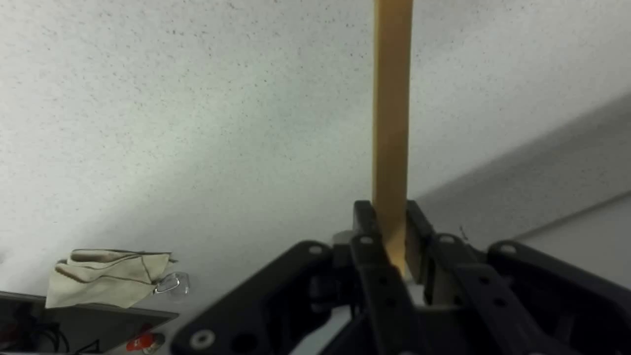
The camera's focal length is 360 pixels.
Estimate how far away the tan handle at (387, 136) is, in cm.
14.8
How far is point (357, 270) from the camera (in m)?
0.10
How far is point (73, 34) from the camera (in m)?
0.28
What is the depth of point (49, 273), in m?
0.55
